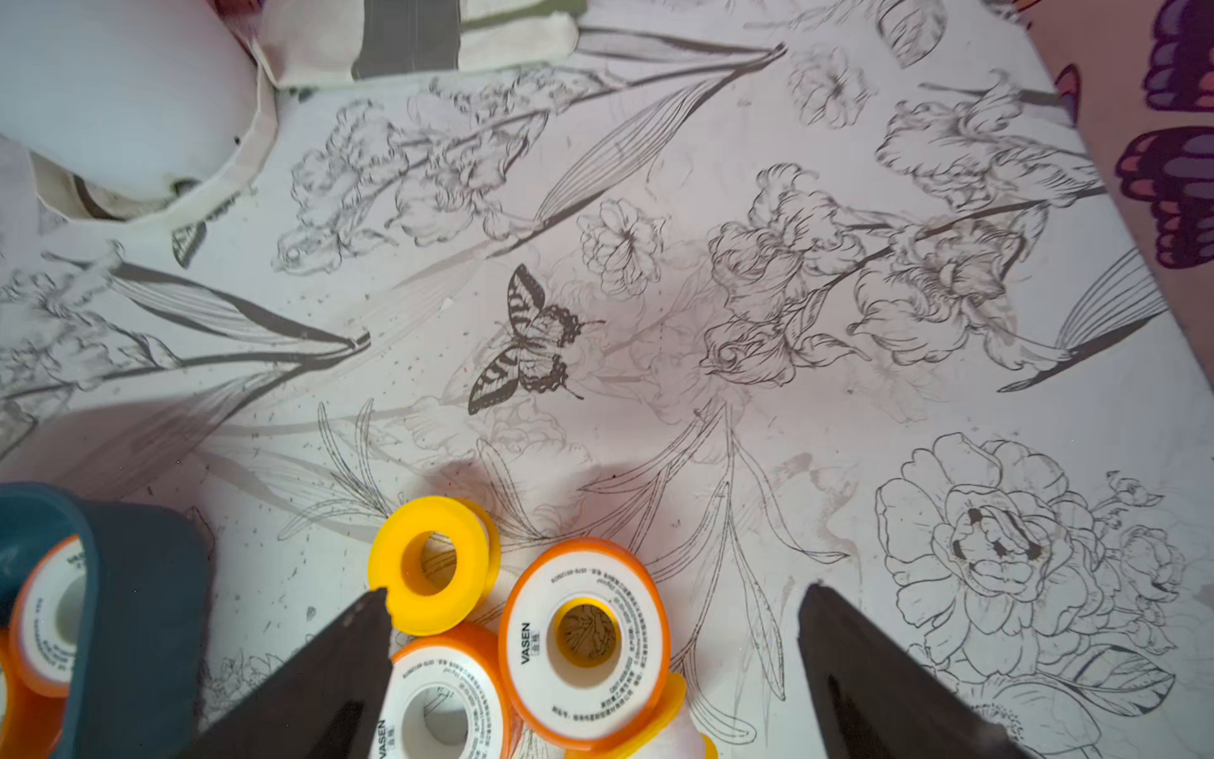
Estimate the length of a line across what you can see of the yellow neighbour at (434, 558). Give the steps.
True size ≈ 5.8 cm
Opposite edges: (403, 506), (468, 614)
Size in pixels = √((468 − 403)² + (614 − 506)²) = 126 px
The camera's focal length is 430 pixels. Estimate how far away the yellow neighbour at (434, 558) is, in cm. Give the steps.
Depth = focal length × true size ÷ size in pixels = 430 × 5.8 ÷ 126 = 19.8 cm
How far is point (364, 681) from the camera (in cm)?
8.6
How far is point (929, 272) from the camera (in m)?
0.252
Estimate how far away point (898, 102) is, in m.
0.282
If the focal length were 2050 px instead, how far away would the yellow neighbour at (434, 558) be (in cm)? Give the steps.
Depth = focal length × true size ÷ size in pixels = 2050 × 5.8 ÷ 126 = 94.4 cm
